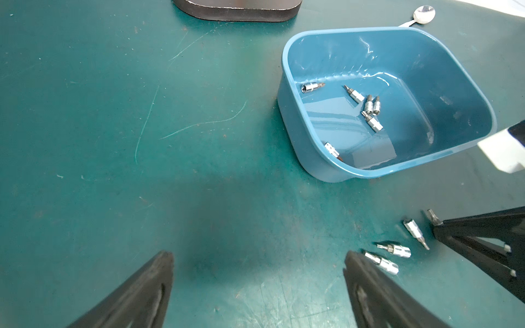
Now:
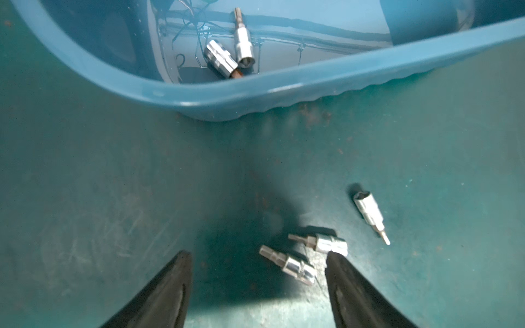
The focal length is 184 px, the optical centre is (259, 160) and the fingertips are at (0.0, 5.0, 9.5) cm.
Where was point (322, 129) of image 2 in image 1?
[377, 185]
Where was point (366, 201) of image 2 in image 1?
[411, 224]
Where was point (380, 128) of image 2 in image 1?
[406, 186]
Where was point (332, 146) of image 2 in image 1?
[385, 195]
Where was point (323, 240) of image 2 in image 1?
[396, 247]
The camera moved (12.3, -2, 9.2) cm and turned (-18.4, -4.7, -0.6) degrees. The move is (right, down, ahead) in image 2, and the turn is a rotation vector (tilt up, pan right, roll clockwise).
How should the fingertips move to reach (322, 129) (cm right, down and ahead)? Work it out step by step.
In image 1: (377, 185)
Lens distortion: small
Without the rotation = (377, 185) rotated by (18.4, 4.7, 0.6) degrees = (401, 126)
Shift in x = 401 - 322 = 79 px
Pixels from centre = 401 - 259 = 142 px
Depth = (focal length * move right - pixels from centre * move ahead) / shift = (184 * 12.3 - 142 * 9.2) / 79 = (2263.2 - 1306.4) / 79 = 956.8 / 79 = 12.1 cm
Right of the camera = (x - centre x) * depth / focal length = (322 - 259) * 12.1 / 184 = 4.1 cm
Down from the camera = (y - centre y) * depth / focal length = (129 - 160) * 12.1 / 184 = -2.0 cm
From the fingertips = (right, down, depth) - fingertips = (4.1, -2.0, 12.1) - (0.0, 5.0, 9.5) = (4.1, -7.0, 2.6) cm
Would the fingertips close on that exact spot? no
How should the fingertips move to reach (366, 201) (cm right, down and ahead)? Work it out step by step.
In image 1: (411, 224)
Lens distortion: small
Without the rotation = (411, 224) rotated by (18.4, 4.7, 0.6) degrees = (427, 166)
Shift in x = 427 - 366 = 61 px
Pixels from centre = 427 - 259 = 168 px
Depth = (focal length * move right - pixels from centre * move ahead) / shift = (184 * 12.3 - 168 * 9.2) / 61 = (2263.2 - 1545.6) / 61 = 717.6 / 61 = 11.8 cm
Right of the camera = (x - centre x) * depth / focal length = (366 - 259) * 11.8 / 184 = 6.9 cm
Down from the camera = (y - centre y) * depth / focal length = (201 - 160) * 11.8 / 184 = 2.6 cm
From the fingertips = (right, down, depth) - fingertips = (6.9, 2.6, 11.8) - (0.0, 5.0, 9.5) = (6.9, -2.4, 2.3) cm
Would the fingertips close on that exact spot? no
